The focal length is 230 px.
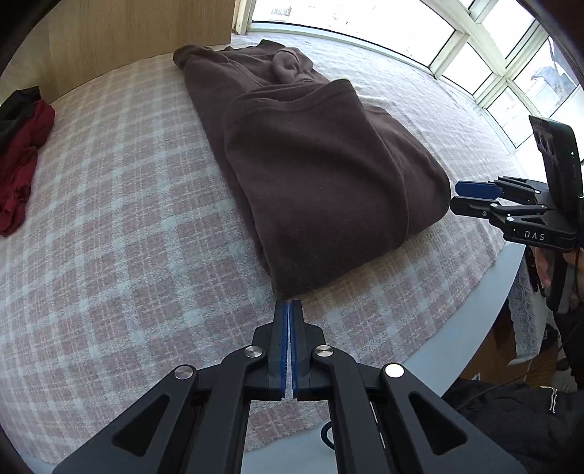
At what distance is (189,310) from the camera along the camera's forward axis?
0.143 metres

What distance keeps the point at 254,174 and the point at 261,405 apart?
0.170 meters

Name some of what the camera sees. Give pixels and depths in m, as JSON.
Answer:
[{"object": "checked cloth", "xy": [109, 225], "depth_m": 0.145}, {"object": "brown garment", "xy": [314, 171], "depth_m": 0.160}]

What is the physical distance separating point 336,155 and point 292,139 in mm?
36

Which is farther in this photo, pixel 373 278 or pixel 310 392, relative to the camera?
pixel 373 278

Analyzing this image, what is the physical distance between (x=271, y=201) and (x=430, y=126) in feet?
1.399

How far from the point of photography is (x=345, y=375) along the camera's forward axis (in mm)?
62

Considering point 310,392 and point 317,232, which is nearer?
point 310,392

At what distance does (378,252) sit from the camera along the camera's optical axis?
0.170 m

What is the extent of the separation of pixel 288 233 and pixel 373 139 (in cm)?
10.4

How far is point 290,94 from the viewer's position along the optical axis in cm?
16.5

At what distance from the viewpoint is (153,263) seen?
0.147 metres

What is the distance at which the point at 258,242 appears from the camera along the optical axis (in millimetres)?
173

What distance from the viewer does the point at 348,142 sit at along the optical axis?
0.160 metres

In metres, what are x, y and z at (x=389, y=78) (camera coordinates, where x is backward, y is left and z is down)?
(-0.404, -0.251, -0.420)

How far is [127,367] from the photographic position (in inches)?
4.48

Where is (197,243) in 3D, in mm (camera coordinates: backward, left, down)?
(-161, 70, -2)

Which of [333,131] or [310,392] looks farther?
[333,131]
